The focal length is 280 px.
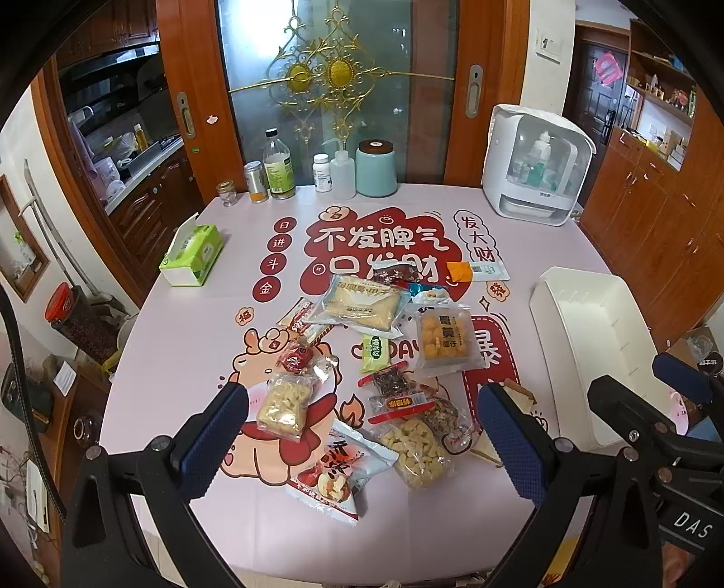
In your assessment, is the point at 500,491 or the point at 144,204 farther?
the point at 144,204

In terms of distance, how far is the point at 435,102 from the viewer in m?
0.579

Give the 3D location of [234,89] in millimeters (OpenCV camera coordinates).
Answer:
(-332, -573, 512)

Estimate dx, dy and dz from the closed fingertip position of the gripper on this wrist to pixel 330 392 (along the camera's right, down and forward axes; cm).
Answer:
(-4.1, 8.5, 24.4)

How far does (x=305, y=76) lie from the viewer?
514mm

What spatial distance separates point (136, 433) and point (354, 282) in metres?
0.466

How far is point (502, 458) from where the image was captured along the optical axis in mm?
81

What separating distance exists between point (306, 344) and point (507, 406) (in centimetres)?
34.7

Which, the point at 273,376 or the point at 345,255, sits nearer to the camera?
the point at 273,376

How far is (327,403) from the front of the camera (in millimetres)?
365

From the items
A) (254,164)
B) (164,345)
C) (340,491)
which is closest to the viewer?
(340,491)

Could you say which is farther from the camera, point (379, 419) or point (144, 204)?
point (144, 204)

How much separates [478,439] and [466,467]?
0.041 metres

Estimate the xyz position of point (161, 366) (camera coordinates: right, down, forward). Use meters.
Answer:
(-0.351, 0.107, 0.394)

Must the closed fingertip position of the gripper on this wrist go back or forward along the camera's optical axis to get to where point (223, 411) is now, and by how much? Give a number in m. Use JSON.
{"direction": "back", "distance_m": 0.045}

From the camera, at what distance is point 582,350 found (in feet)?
1.270

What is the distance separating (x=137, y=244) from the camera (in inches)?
43.30

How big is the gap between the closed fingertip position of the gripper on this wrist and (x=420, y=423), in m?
0.231

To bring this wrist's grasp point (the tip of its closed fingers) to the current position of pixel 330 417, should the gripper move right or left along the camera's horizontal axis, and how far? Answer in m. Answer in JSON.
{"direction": "left", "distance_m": 0.039}

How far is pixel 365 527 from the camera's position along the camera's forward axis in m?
0.259

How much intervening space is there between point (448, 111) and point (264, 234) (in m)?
0.584

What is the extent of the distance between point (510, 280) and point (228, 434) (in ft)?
1.798

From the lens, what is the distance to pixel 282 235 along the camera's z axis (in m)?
0.594

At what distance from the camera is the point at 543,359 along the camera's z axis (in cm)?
38.7

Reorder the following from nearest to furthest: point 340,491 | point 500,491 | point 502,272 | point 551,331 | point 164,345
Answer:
point 340,491 → point 500,491 → point 551,331 → point 164,345 → point 502,272

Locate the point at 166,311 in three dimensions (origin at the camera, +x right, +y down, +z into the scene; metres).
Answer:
(-0.394, 0.012, 0.469)

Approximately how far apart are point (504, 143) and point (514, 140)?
0.028 m
